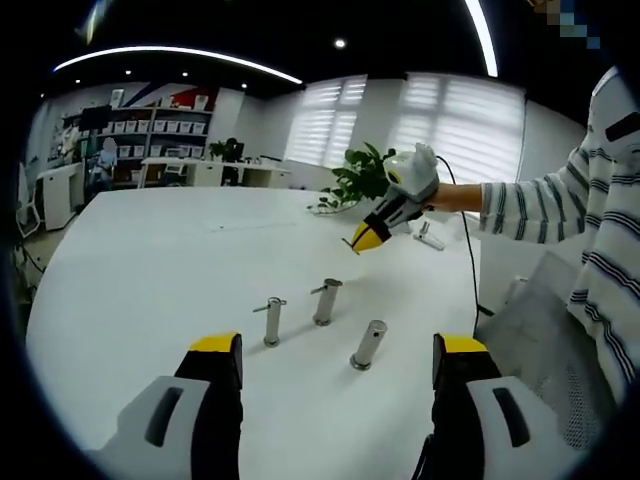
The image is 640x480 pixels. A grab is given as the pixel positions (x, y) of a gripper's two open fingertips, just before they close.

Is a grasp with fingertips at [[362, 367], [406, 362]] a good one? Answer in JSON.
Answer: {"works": false, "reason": "misses"}

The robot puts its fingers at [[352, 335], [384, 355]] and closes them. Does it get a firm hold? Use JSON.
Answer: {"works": true}

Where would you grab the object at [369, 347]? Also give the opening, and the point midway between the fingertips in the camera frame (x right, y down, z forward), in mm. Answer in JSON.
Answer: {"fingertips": [[342, 335], [395, 352]], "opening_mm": 63, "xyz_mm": [38, 110, 213]}

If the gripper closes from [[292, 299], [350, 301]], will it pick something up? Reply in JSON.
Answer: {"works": true}

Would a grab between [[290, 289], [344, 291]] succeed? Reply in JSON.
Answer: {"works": false, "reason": "slips"}

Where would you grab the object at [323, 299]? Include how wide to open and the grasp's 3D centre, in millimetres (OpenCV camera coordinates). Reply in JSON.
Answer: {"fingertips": [[296, 301], [345, 300]], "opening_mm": 69, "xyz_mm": [-16, 74, 270]}

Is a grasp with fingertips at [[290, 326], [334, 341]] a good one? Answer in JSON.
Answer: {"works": false, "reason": "misses"}

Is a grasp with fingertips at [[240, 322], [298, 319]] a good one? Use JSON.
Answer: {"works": true}

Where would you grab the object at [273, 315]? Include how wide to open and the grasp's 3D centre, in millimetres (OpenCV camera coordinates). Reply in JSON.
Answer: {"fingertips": [[250, 321], [289, 322]], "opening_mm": 44, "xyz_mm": [-69, 84, 210]}

